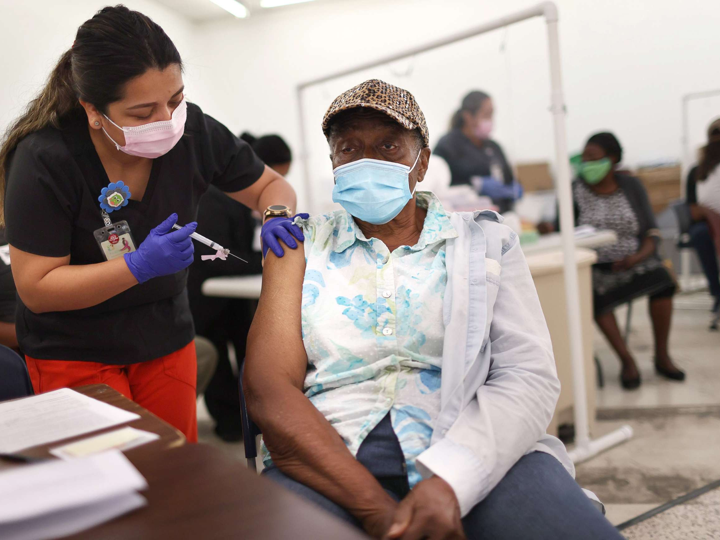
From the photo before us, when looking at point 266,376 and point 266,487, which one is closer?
point 266,487

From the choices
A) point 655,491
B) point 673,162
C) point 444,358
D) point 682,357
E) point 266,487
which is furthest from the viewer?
point 673,162

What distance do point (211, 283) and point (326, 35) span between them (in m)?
4.01

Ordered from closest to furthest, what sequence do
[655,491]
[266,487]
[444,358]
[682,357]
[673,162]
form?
[266,487] < [444,358] < [655,491] < [682,357] < [673,162]

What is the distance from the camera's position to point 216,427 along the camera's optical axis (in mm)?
2917

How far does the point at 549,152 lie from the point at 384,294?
197 inches

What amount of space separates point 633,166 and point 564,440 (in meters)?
4.00

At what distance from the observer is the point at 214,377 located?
2.95 m

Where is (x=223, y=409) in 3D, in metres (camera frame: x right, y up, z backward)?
(-0.67, -0.69, -2.91)

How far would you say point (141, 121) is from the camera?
1263mm

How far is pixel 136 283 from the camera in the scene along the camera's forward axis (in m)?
1.27

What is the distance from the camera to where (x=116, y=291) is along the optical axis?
125cm

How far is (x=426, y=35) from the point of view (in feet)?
19.2

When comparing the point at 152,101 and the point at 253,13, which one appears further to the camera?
the point at 253,13

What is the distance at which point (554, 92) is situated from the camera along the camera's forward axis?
6.93 ft

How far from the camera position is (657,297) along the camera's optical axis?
3.35 metres

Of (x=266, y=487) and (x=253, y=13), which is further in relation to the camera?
(x=253, y=13)

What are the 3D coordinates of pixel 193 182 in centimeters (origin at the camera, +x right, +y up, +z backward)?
(-42, 22, -148)

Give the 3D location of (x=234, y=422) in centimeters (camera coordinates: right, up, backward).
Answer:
(-61, -74, -288)

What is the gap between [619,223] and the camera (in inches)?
132

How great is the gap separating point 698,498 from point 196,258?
2.24 meters

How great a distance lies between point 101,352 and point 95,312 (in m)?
0.09

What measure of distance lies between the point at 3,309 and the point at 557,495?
1.91m
